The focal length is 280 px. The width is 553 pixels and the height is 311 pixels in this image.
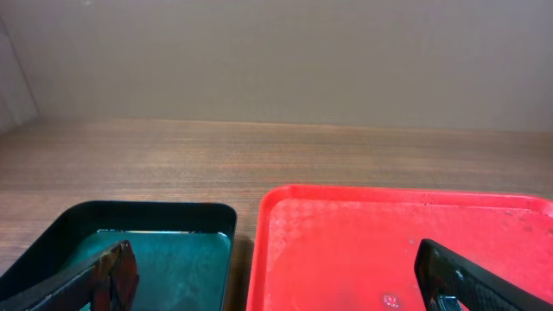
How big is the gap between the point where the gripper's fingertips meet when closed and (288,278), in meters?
0.202

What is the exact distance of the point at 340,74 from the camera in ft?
1.848

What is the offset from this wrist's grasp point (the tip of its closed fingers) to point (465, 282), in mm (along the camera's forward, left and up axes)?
(-24, -49, 1)

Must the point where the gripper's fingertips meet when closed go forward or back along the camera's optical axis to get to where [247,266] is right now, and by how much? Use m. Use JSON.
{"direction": "forward", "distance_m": 0.195}

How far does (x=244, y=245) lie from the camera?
31.4cm

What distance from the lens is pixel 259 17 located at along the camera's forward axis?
0.514 metres

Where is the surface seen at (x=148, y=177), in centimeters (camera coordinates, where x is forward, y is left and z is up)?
(42.6, 19.6, -3.2)

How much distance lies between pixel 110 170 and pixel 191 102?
22.7 centimetres

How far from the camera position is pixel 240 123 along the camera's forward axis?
0.610 m

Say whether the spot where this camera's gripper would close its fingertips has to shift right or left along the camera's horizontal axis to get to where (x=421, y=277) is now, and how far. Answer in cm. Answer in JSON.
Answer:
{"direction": "right", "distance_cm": 4.9}

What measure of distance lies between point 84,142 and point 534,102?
2.972ft

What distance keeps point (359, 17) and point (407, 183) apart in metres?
0.309

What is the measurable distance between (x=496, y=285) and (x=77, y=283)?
100 mm

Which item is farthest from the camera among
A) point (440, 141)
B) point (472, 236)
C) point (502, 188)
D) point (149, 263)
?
point (440, 141)

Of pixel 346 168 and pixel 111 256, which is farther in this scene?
pixel 346 168

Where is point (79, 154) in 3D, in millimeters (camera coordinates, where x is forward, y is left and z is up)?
(483, 344, 3)

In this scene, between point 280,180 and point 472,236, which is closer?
point 472,236

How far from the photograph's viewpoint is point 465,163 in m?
0.490

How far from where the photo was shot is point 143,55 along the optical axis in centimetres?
55.3

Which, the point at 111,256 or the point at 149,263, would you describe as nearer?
the point at 111,256

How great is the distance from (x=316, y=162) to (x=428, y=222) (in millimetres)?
190

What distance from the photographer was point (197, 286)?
0.265 meters

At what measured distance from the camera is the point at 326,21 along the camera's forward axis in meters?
0.514

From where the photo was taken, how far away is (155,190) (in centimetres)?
39.8

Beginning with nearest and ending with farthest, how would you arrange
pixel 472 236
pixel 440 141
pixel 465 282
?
1. pixel 465 282
2. pixel 472 236
3. pixel 440 141

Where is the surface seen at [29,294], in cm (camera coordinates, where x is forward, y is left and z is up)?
(6.1, 5.4, -3.0)

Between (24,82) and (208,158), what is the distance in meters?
0.458
